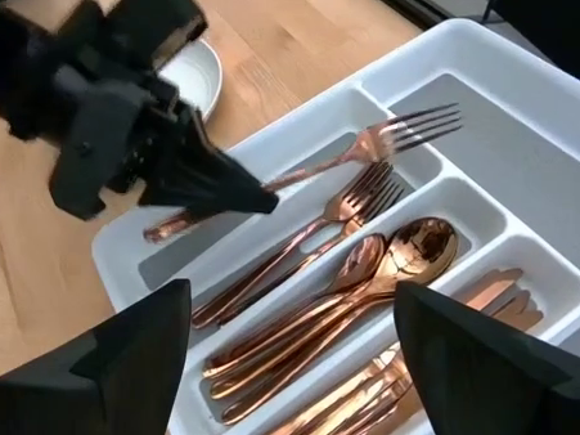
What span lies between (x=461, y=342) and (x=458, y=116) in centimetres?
35.5

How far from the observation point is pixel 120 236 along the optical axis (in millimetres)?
324

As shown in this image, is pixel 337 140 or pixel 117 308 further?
pixel 337 140

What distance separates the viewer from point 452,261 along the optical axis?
29.5cm

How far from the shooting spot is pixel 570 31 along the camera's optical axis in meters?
1.364

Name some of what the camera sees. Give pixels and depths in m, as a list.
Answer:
- slim copper fork [337, 161]: 0.333 m

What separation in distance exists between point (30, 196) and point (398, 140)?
360mm

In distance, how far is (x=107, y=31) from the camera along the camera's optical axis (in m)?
0.204

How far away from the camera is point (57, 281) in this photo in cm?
35.1

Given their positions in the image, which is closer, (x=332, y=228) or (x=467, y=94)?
(x=332, y=228)

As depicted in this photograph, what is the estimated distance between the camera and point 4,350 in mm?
323

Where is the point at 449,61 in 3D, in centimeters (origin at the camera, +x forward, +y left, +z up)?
(41.6, -15.3, 15.2)

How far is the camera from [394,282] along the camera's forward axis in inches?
11.37

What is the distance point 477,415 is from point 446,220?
0.242 meters

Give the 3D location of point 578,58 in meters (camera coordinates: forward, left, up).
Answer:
(1.370, -0.895, 0.497)

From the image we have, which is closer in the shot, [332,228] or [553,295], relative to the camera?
[553,295]

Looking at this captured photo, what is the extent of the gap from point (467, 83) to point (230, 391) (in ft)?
1.149

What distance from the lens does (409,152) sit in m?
0.344
